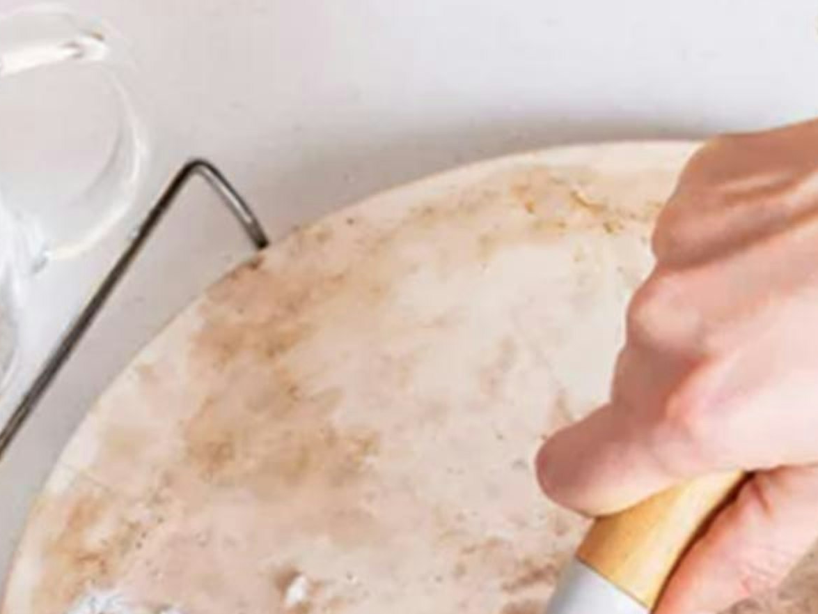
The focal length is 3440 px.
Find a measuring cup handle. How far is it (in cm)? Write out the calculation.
Location: (128, 139)
Opposite edges: (42, 5), (108, 231)
Span in the image = √((108 − 42)² + (231 − 5)²) = 235 px
Actual span ≈ 6.5 cm
Distance from the camera = focal length × actual span / span in the image = 3440 × 6.5 / 235 = 95.1 cm
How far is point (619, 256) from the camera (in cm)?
101.1
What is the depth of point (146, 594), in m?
0.96
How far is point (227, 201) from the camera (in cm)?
102.3
